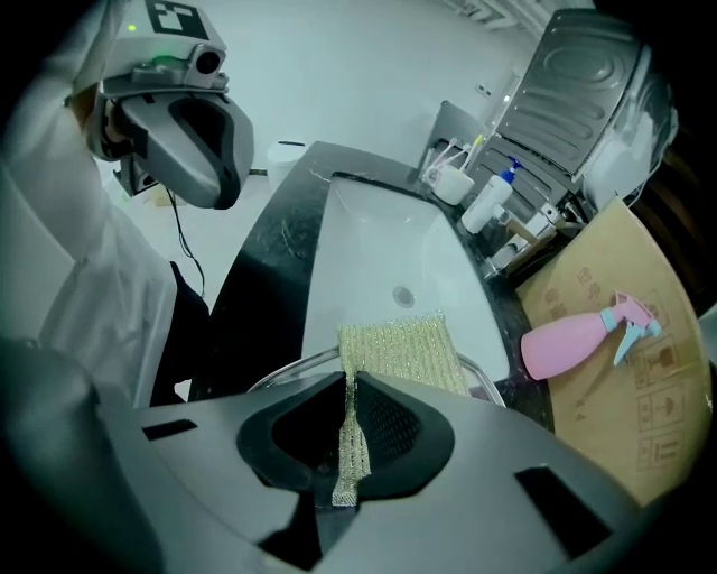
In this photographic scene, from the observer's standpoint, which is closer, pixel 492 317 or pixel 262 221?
pixel 262 221

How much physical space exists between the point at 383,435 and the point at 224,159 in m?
0.18

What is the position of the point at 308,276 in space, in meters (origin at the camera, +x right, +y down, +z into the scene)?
(-0.052, -0.013, 0.183)

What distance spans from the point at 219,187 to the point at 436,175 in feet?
1.83

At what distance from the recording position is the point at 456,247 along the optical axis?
1.160 ft

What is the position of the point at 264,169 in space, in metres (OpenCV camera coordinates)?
(-1.175, -1.529, 1.769)

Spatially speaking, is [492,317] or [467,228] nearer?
[492,317]

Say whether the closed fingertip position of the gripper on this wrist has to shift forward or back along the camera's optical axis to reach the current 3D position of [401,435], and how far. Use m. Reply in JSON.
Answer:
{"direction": "back", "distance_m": 0.044}

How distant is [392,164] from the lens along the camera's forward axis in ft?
1.69

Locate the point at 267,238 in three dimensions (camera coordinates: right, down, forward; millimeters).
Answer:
(-113, -64, 196)

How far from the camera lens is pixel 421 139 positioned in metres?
1.49

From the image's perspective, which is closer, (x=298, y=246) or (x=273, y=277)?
(x=273, y=277)

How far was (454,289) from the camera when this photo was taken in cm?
29.5

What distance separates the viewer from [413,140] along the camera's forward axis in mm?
1512

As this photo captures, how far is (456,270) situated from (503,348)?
17.8cm

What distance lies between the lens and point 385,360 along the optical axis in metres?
0.13

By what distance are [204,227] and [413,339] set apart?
6.490 ft

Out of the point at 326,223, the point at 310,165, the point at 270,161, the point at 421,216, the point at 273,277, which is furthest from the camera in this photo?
the point at 270,161

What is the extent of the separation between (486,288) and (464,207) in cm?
31.5

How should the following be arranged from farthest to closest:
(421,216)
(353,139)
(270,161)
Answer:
(353,139)
(270,161)
(421,216)

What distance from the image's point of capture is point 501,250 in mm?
287

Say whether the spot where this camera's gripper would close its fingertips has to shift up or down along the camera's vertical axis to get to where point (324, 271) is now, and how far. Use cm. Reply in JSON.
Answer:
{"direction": "up", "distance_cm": 7.5}

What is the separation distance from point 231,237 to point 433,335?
1.70 metres

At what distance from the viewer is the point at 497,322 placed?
0.24m

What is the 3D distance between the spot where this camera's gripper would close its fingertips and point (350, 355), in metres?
0.02

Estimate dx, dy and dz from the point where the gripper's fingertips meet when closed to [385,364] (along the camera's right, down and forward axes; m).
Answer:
(0.031, 0.008, 0.020)

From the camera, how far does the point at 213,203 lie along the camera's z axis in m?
0.07
